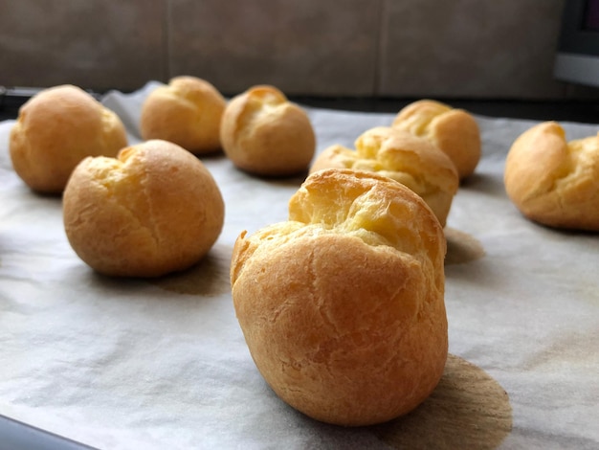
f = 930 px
Could you tell me whether the small round bun located at <345, 300> would fit into a gap 1.5 inches wide? (Y/N) N
For this image, determine the depth of the small round bun located at <345, 300>. (Unit: inches) The distance between the lens and the small round bun located at <345, 300> is 9.2 inches.
If you measured straight from the small round bun located at <345, 300> to the cracked pastry top located at <400, 165> with a ruler, what would you get, in inches? The segment joining the small round bun located at <345, 300> and the cracked pastry top located at <400, 165> has a length of 4.6 inches.
What is the distance between the camera and the cracked pastry top located at <400, 165>, in inches? The photo places the cracked pastry top located at <400, 165> at a depth of 13.4 inches.
